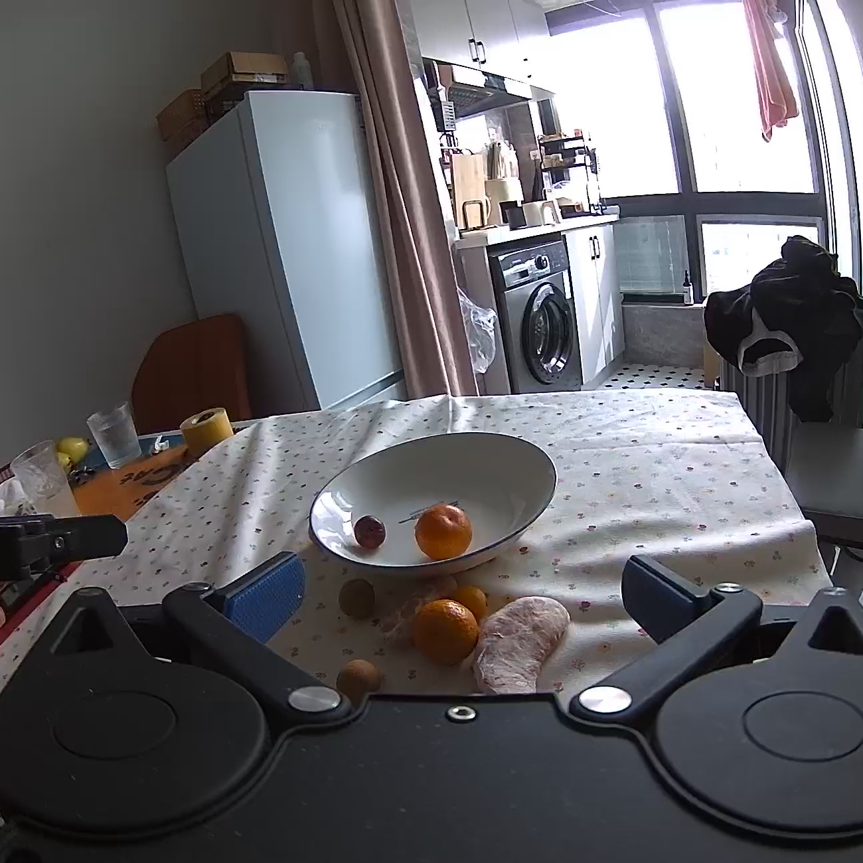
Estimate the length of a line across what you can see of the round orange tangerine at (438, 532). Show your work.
Physical span ≈ 4.2 cm
Edge pixels: (415, 532), (472, 532)
Span in the image = 472 - 415 = 57 px
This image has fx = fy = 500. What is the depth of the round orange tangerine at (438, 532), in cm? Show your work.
Distance from the camera = focal length * physical span / span in the image = 500 * 4.2 / 57 = 36.8 cm
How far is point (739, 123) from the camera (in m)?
1.97
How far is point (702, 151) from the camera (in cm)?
217.8
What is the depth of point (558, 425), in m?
0.57
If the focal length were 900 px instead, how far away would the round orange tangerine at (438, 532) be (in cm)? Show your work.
Distance from the camera = focal length * physical span / span in the image = 900 * 4.2 / 57 = 66.3 cm
